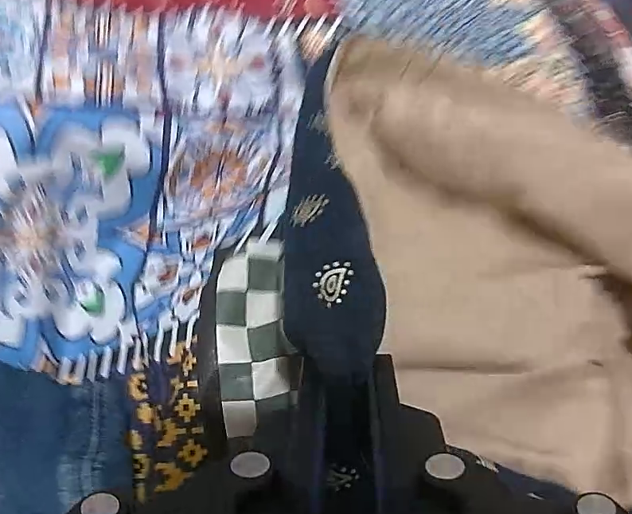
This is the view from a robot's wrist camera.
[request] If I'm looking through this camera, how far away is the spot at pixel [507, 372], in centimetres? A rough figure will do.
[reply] 15cm from the camera.
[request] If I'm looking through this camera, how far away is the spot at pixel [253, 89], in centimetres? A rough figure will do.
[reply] 25cm from the camera.
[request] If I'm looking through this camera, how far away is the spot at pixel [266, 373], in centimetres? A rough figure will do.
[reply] 18cm from the camera.
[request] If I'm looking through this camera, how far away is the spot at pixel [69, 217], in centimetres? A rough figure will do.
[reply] 21cm from the camera.
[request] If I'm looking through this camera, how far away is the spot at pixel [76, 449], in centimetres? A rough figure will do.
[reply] 18cm from the camera.
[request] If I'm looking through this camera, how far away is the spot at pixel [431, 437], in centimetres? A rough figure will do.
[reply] 8cm from the camera.
